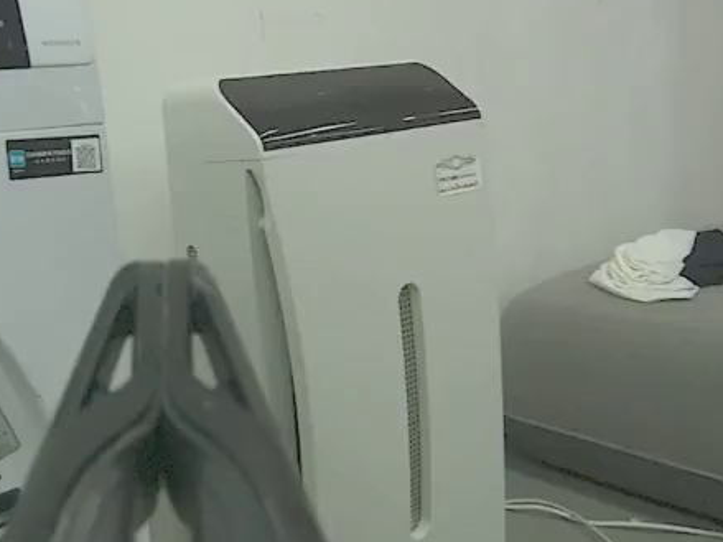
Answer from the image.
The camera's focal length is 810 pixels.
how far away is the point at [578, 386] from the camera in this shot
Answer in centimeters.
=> About 150.6 cm.
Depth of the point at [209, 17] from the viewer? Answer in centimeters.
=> About 109.7 cm.
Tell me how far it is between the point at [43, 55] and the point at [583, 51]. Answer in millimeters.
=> About 1354 mm.
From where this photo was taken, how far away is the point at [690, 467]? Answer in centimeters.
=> About 140.4 cm.
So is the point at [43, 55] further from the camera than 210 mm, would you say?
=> Yes.
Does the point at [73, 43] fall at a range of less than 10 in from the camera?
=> No.
